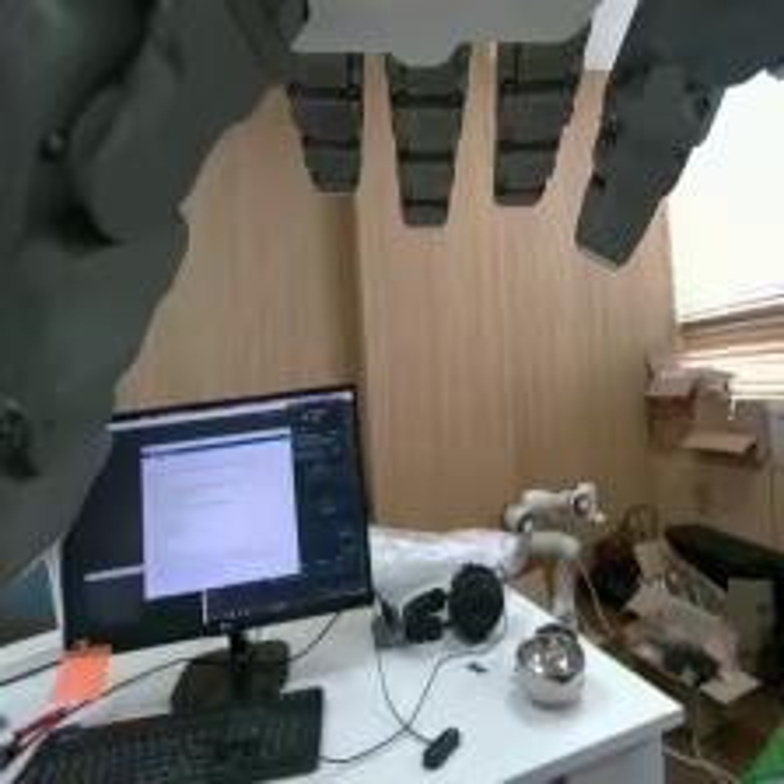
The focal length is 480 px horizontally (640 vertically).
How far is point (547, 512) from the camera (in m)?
2.665
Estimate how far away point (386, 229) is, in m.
2.544
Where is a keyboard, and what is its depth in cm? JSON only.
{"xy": [278, 736], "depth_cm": 70.9}
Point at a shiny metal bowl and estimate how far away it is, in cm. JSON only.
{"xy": [551, 666], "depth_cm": 74.9}
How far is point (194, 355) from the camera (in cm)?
245.8
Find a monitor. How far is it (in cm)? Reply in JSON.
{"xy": [229, 519], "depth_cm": 88.4}
